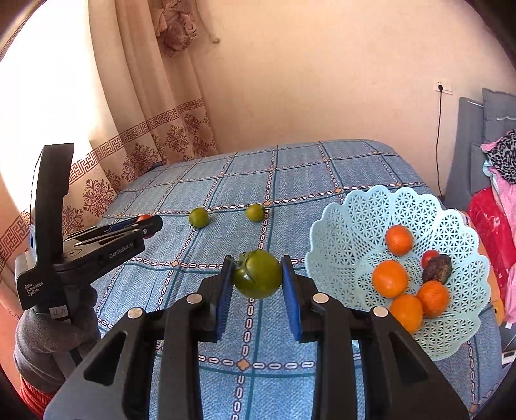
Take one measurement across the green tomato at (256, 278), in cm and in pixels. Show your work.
Real size ≈ 3.0 cm
Opposite edges: (250, 298), (267, 251)
Apparent size = √((267 - 250)² + (298 - 251)²) = 50 px
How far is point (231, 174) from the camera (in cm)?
47.6
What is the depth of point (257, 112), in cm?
107.5
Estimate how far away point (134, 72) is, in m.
0.540
